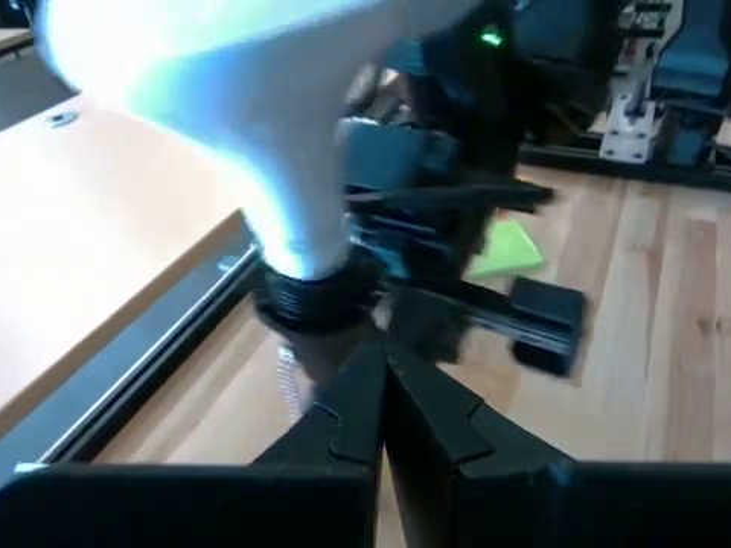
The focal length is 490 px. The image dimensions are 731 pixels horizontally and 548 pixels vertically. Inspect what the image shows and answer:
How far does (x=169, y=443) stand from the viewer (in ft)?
1.232

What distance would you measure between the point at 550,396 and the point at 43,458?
390mm

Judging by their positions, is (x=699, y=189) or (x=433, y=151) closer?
(x=433, y=151)

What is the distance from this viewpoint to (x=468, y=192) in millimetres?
209

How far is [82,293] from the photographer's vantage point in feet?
1.835

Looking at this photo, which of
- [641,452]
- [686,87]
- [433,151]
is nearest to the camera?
[433,151]

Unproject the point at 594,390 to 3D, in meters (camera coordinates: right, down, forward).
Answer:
(0.173, 0.088, 0.381)

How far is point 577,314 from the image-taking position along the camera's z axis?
0.669 ft

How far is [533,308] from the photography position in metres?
0.208

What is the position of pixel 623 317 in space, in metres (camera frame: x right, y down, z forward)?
(0.220, 0.037, 0.432)

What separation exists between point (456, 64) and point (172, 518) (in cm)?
22.5

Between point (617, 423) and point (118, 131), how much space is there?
95.5 cm

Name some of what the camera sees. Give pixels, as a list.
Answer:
- black socket (309,294)

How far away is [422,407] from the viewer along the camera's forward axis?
2.91 inches

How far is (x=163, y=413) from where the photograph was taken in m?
0.398

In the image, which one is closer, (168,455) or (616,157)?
(168,455)

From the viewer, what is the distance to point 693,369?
0.388 meters

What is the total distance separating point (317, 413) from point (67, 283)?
615 mm
